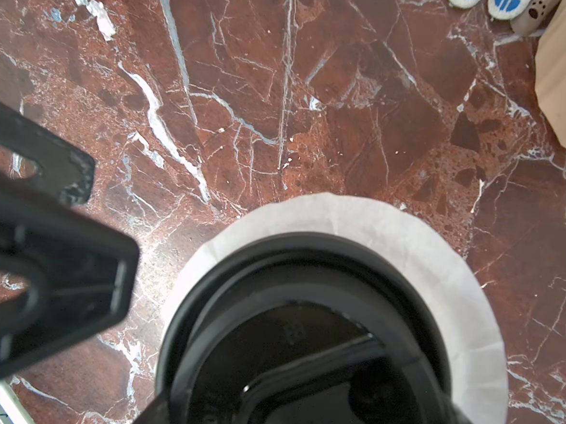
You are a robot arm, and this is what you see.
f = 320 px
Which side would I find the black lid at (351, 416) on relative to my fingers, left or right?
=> right
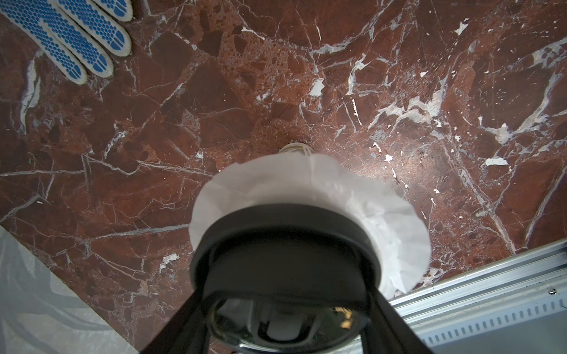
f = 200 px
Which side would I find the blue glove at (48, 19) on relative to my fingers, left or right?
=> left
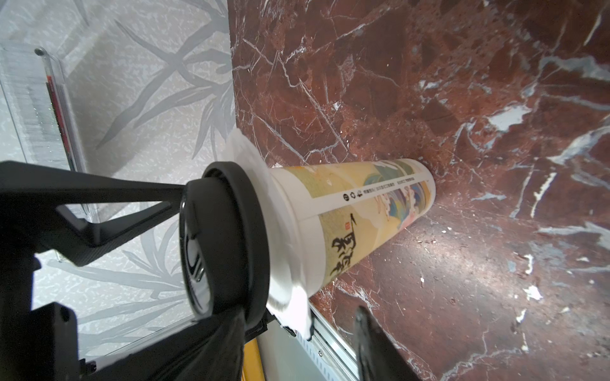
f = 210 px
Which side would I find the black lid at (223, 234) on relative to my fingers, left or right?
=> left
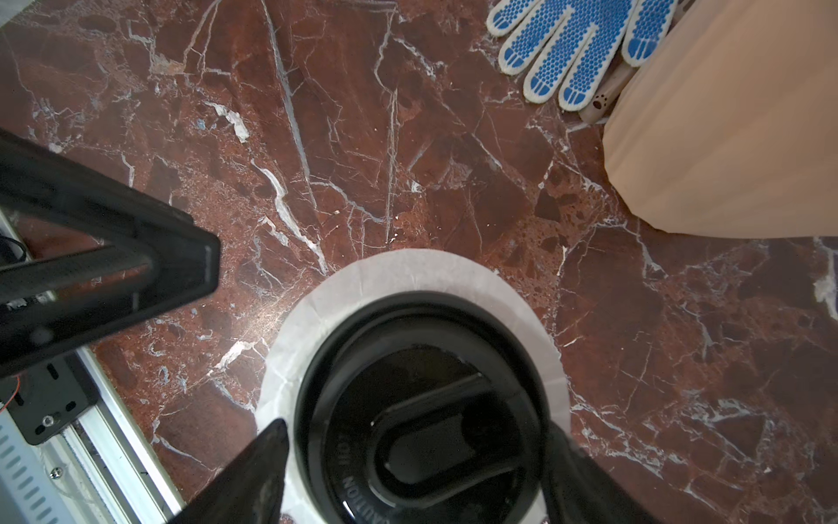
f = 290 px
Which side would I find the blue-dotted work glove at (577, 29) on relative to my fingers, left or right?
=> right
